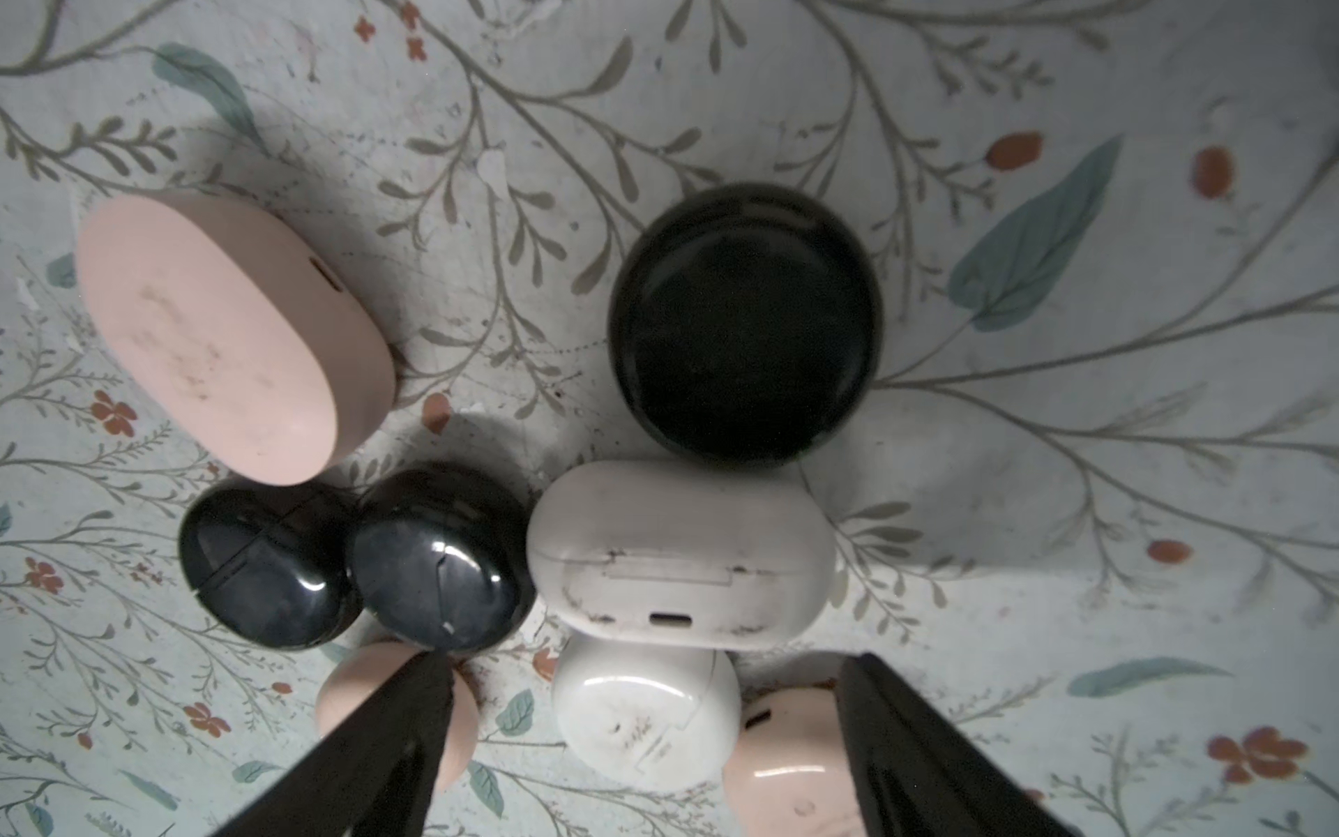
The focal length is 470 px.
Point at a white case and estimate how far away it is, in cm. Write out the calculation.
Position in the image: (676, 553)
Edge pixels: (527, 543), (833, 565)
Size in pixels = √((833 − 527)² + (565 − 543)²) = 307 px
True size ≈ 6.5 cm
Depth = focal length × true size / size in pixels = 470 × 6.5 / 307 = 10.0 cm
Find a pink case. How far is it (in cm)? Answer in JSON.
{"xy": [230, 323], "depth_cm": 8.9}
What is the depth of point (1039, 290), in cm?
8.9
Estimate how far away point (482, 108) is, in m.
0.093
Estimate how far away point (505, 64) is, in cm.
8.9
